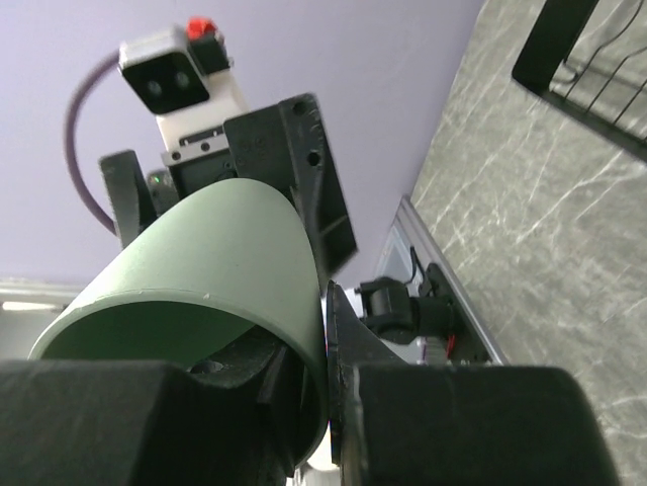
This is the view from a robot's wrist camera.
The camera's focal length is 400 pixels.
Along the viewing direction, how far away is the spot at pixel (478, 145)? 23.1 inches
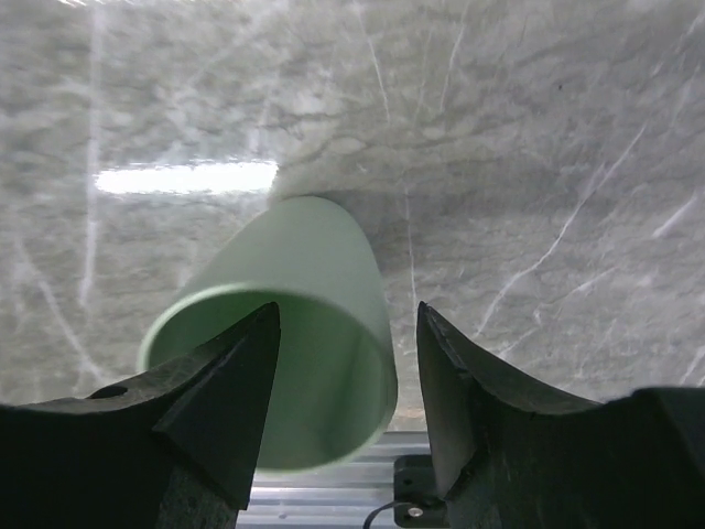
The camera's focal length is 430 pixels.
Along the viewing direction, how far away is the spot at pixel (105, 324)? 10.0 inches
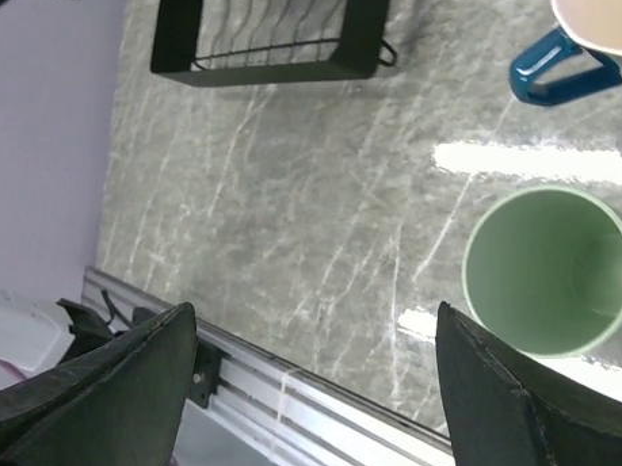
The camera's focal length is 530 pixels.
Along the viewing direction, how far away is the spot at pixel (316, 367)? 18.8 inches
